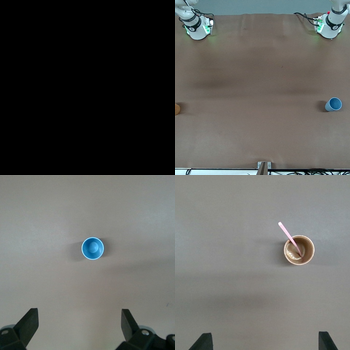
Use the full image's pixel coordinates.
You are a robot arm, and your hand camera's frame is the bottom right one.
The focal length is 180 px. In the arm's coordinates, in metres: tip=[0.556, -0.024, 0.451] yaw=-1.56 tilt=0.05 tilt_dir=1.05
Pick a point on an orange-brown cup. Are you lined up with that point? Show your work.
Orange-brown cup: at (304, 255)
Where the gripper would land: (278, 274)
Gap right in the picture ≈ 0.084 m
Gap up in the picture ≈ 0.066 m
Picture right, in the arm's axes = (cos(yaw), sin(yaw)) = (cos(-1.56), sin(-1.56)) = (0.011, -1.000)
Picture up, in the arm's axes = (-sin(yaw), cos(yaw)) = (1.000, 0.011)
Move = gap right × picture right + gap up × picture up = 0.084 × (0.011, -1.000) + 0.066 × (1.000, 0.011) = (0.067, -0.083) m
New position = tip + move = (0.556, -0.024) + (0.067, -0.083) = (0.623, -0.107) m
Distance to move = √(0.067² + (-0.083)²) = 0.107 m
Lined up (within 0.02 m)? 0.107 ≥ 0.02, so no
